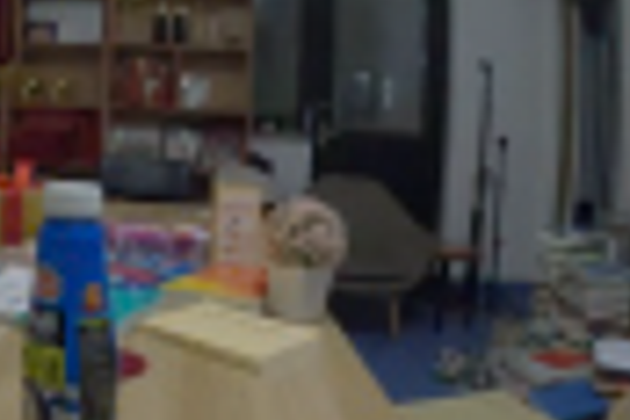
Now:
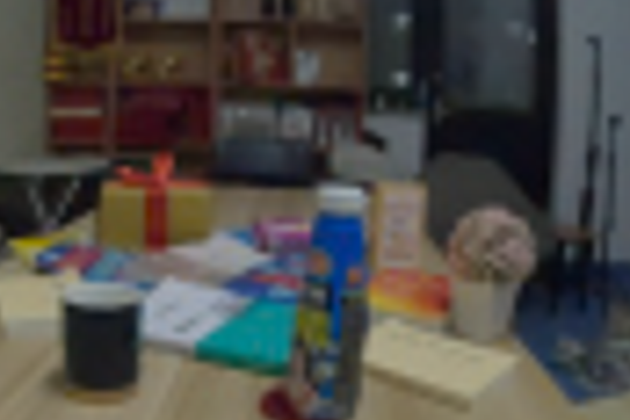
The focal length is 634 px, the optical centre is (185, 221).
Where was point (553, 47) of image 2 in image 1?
[445, 72]
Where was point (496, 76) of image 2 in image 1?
[385, 100]
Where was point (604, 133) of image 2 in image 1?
[493, 155]
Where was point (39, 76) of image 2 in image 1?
out of view
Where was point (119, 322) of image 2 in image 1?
out of view
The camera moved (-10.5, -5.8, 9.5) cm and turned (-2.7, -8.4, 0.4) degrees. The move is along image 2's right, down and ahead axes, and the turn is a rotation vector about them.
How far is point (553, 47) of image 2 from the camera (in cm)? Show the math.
Same point in image 1: (445, 72)
Lens distortion: too large to triangulate
Depth ~ 336.6 cm
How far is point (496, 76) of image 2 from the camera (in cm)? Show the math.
Same point in image 1: (385, 100)
Lens distortion: too large to triangulate
Depth ~ 350.6 cm
